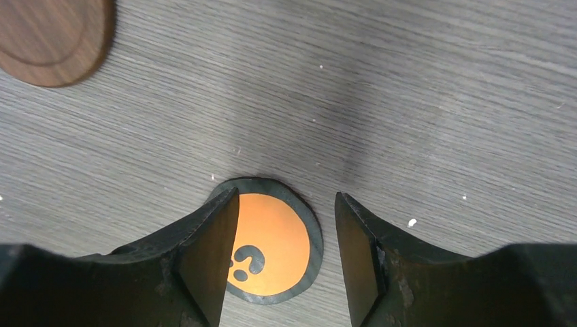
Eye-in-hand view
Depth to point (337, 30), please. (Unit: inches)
Around 5 in.
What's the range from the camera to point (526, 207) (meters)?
Around 0.15 m.
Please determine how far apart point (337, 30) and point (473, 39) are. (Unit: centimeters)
Around 6 cm.
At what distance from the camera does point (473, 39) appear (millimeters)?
Around 125 mm.
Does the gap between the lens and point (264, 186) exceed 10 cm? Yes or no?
Yes.
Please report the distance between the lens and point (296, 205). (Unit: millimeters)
Around 166 mm.
